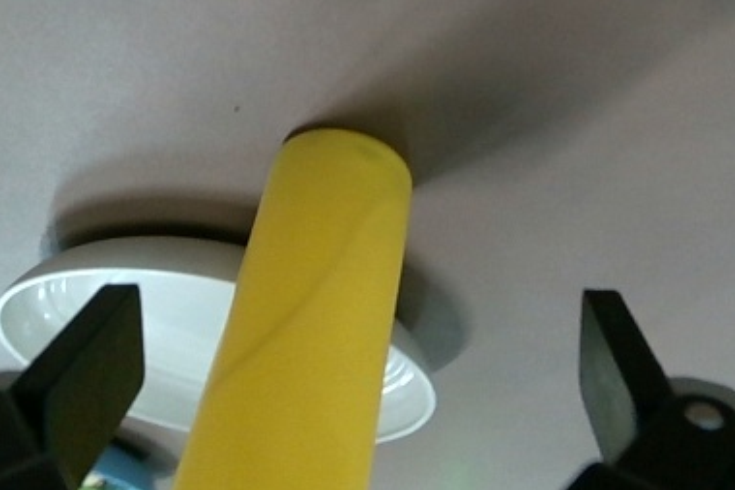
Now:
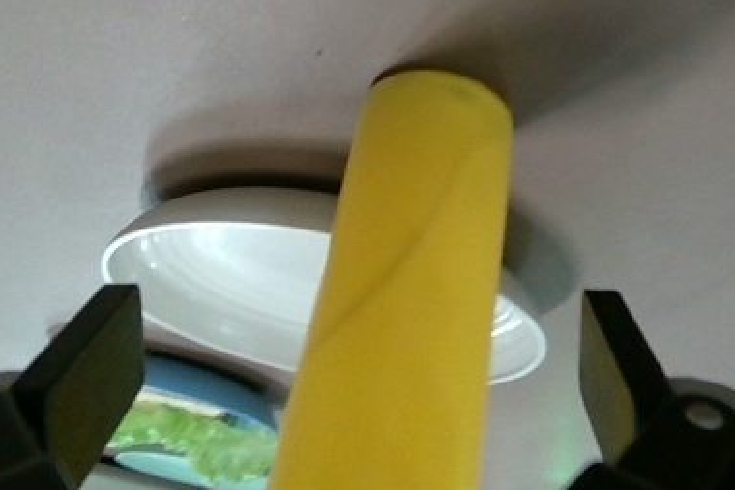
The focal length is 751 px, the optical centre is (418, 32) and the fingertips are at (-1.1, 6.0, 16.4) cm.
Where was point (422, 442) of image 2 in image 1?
[317, 470]
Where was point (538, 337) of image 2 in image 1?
[429, 393]
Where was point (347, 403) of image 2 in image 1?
[249, 435]
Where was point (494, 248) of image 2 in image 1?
[389, 299]
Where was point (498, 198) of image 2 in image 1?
[395, 252]
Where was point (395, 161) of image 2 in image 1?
[302, 212]
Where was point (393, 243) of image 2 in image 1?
[297, 287]
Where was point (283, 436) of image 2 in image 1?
[185, 469]
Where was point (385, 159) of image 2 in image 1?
[293, 210]
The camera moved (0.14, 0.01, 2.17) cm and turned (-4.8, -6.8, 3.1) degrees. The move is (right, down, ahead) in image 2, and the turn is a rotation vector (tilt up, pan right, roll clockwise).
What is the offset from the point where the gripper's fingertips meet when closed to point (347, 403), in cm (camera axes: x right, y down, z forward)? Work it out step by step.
In image 1: (249, 435)
Lens distortion: small
Corrected for the turn = (249, 435) rotated by (4.8, 6.8, -3.1) degrees = (364, 357)
Shift in y = 357 - 403 = -46 px
Pixels from centre = 357 - 32 = 325 px
Depth = (focal length * move down - pixels from centre * move ahead) / shift = (751 * 0.01 - 325 * 2.17) / (-46) = (7.51 - 705.25) / (-46) = -697.74 / (-46) = 15.2 cm
Right of the camera = (x - centre x) * depth / focal length = (347 - 418) * 15.2 / 751 = -1.4 cm
Down from the camera = (y - centre y) * depth / focal length = (403 - 32) * 15.2 / 751 = 7.5 cm
From the fingertips = (right, down, depth) - fingertips = (-1.4, 7.5, 15.2) - (-1.1, 6.0, 16.4) = (-0.3, 1.5, -1.2) cm
Would closing now pinch that exact spot? maybe
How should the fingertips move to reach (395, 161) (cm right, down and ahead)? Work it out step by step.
In image 1: (302, 212)
Lens distortion: small
Corrected for the turn = (302, 212) rotated by (4.8, 6.8, -3.1) degrees = (401, 149)
Shift in y = 149 - 161 = -12 px
Pixels from centre = 149 - 32 = 117 px
Depth = (focal length * move down - pixels from centre * move ahead) / shift = (751 * 0.01 - 117 * 2.17) / (-12) = (7.51 - 253.89) / (-12) = -246.38 / (-12) = 20.5 cm
Right of the camera = (x - centre x) * depth / focal length = (395 - 418) * 20.5 / 751 = -0.6 cm
Down from the camera = (y - centre y) * depth / focal length = (161 - 32) * 20.5 / 751 = 3.5 cm
From the fingertips = (right, down, depth) - fingertips = (-0.6, 3.5, 20.5) - (-1.1, 6.0, 16.4) = (0.5, -2.5, 4.1) cm
Would closing now pinch that exact spot? no
